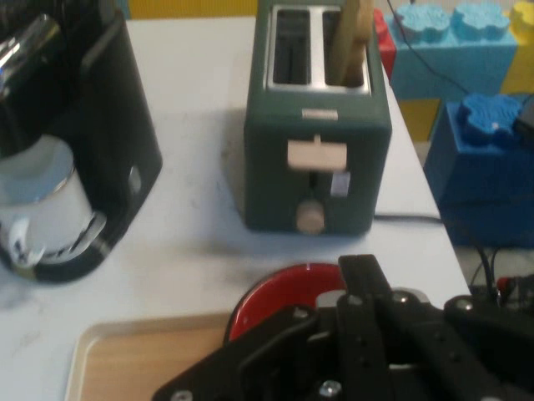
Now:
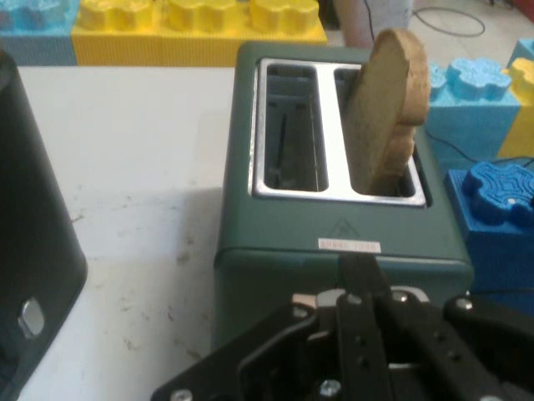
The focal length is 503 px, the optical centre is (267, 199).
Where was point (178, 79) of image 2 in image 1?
[215, 29]
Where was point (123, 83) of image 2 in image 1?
[173, 34]
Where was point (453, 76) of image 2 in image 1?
[457, 19]
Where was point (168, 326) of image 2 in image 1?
[217, 193]
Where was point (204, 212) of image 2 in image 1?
[238, 124]
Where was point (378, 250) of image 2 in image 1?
[336, 115]
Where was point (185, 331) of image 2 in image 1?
[228, 196]
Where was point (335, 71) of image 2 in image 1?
[323, 12]
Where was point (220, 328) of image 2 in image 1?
[249, 170]
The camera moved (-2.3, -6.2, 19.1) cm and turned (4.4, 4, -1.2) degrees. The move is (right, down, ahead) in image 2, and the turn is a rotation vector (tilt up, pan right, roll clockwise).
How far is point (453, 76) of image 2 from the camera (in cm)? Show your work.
In image 1: (457, 19)
Lens distortion: small
Without the rotation = (457, 19) rotated by (-4.4, -4, 1.2) degrees = (417, 69)
Shift in x = 417 − 453 = -36 px
Pixels from centre = 417 − 267 = 150 px
Depth = (focal length × move right − pixels from centre × move ahead) ÷ shift = (503 × (-2.3) − 150 × 19.1) ÷ (-36) = (-1156.9 − 2865) ÷ (-36) = -4021.9 ÷ (-36) = 111.7 cm
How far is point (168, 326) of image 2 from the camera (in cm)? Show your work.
In image 1: (217, 193)
Lens distortion: small
Without the rotation = (217, 193) rotated by (-4.4, -4, 1.2) degrees = (181, 230)
Shift in y = 230 − 326 = -96 px
Pixels from centre = 230 − 199 = 31 px
Depth = (focal length × move down − pixels from centre × move ahead) ÷ shift = (503 × (-6.2) − 31 × 19.1) ÷ (-96) = (-3118.6 − 592.1) ÷ (-96) = -3710.7 ÷ (-96) = 38.7 cm
